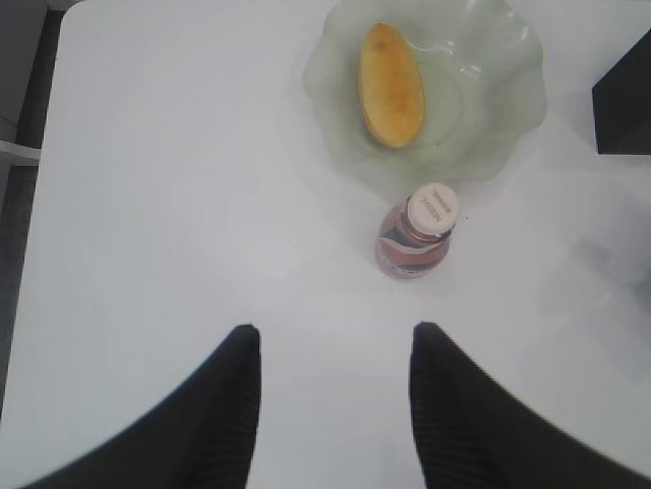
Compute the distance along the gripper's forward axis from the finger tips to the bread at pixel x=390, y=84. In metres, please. 0.360 metres
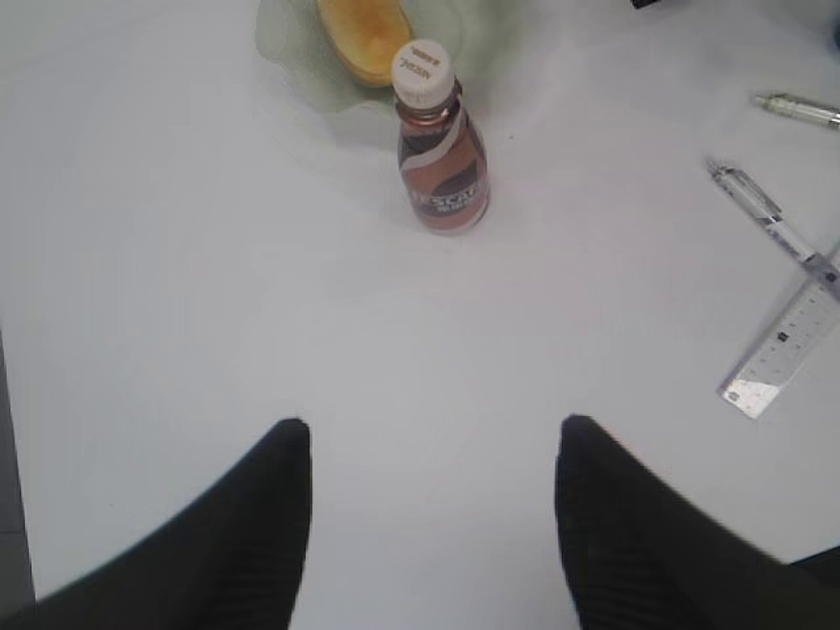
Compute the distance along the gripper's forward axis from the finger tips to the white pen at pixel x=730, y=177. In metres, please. 0.351 metres
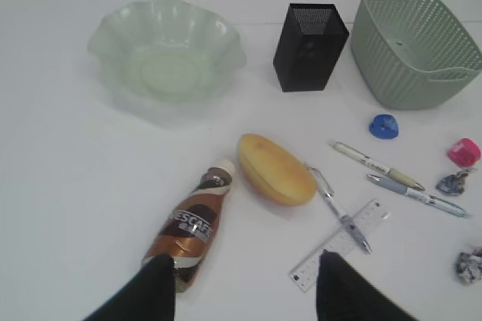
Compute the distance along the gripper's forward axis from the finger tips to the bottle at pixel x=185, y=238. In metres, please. 0.251 metres
